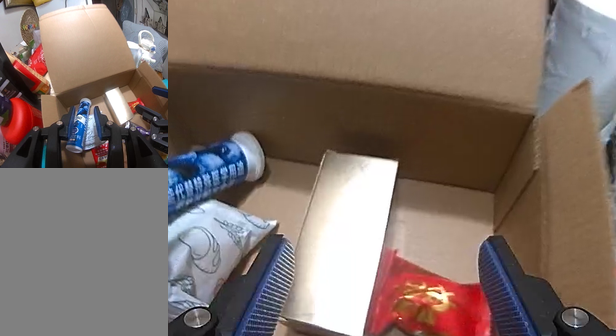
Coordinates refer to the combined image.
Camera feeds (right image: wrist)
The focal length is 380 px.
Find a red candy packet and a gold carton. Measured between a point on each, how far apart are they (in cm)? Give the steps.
Red candy packet: at (431, 306), depth ≈ 17.4 cm
Gold carton: at (348, 245), depth ≈ 18.6 cm
Difference across the image ≈ 5.1 cm
Depth difference = 18.6 - 17.4 = 1.2 cm
Distance = √(difference across the image² + depth difference²) = √(5.1² + 1.2²) = 5.2 cm
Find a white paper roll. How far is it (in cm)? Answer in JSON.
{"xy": [598, 53], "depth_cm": 21.5}
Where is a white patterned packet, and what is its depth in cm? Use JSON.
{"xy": [179, 263], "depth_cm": 16.4}
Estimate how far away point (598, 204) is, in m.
0.12
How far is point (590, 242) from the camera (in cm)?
11.3
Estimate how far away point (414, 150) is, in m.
0.22
